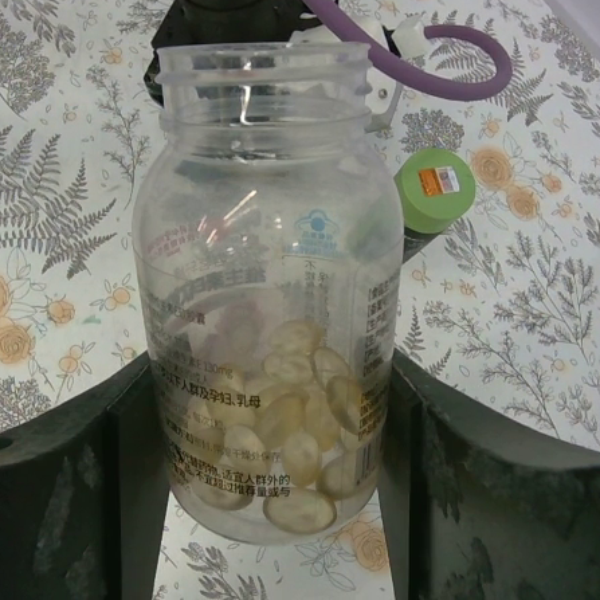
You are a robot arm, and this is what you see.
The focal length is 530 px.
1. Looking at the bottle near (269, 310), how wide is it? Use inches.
Looks like 1.9 inches.
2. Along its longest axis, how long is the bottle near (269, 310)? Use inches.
Probably 3.6 inches.
